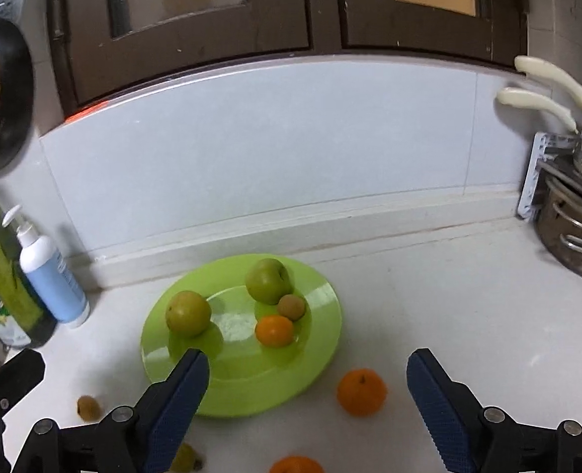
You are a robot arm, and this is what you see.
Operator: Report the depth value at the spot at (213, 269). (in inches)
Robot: I'd estimate 15.3 in.
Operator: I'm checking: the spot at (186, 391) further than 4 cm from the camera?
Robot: Yes.
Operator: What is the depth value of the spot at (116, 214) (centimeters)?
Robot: 37.1 cm.
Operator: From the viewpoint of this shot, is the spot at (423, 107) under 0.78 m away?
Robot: Yes.
